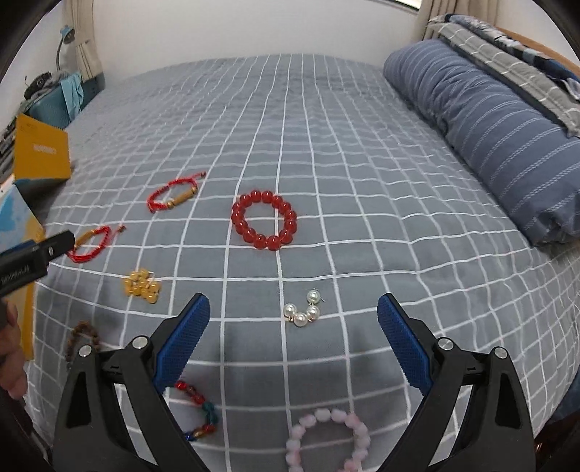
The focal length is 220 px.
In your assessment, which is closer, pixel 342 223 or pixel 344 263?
pixel 344 263

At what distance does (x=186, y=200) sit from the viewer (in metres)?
0.251

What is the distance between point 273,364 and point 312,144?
0.334 m

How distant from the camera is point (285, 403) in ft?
0.435

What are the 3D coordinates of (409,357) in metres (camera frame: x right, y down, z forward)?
(0.046, 0.050, 0.073)

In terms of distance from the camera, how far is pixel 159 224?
22.2 cm

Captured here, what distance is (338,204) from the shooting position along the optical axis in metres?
0.260

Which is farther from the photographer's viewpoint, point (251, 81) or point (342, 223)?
point (251, 81)

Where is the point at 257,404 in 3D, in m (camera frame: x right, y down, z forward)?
(-0.028, 0.125, 0.130)

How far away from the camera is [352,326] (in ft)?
0.566

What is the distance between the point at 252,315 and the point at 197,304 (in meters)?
0.083

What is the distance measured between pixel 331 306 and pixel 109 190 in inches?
14.45

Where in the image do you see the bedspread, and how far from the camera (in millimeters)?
(326, 145), 361 millimeters

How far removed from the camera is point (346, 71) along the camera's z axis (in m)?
0.695

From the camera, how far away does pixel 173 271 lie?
0.189 meters

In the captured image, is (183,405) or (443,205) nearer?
(183,405)

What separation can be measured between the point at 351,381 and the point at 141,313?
0.622 ft

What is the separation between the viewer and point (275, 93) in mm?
554
